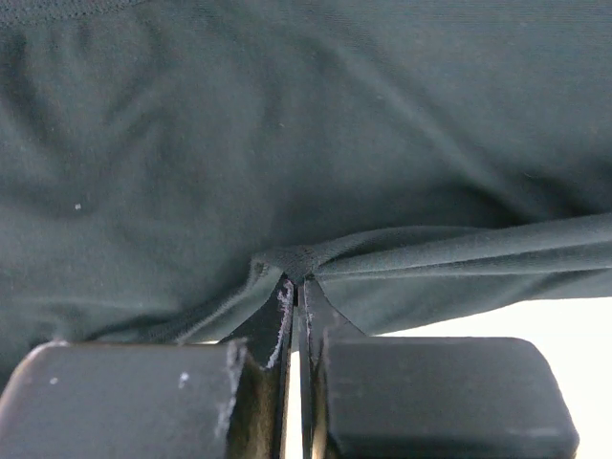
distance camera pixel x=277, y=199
17.8 centimetres
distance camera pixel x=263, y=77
15.2 centimetres
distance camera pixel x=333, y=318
9.5 centimetres
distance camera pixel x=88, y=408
3.0 centimetres
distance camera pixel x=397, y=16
14.9 centimetres
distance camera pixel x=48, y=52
13.9 centimetres
